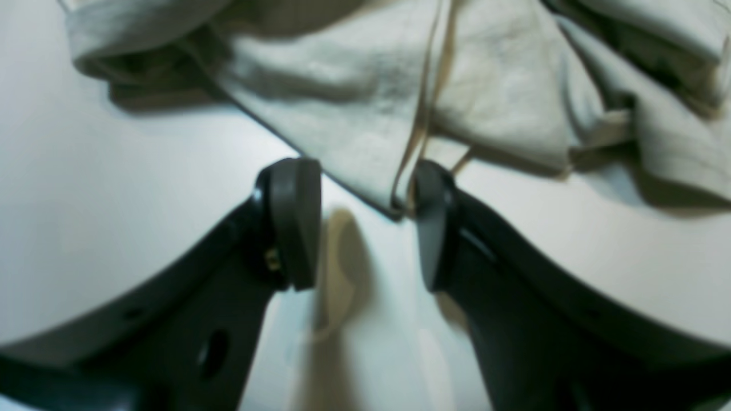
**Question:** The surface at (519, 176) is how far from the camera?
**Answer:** 0.128 meters

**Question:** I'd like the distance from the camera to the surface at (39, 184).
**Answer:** 0.142 meters

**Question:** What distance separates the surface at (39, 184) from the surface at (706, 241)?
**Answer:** 0.283 meters

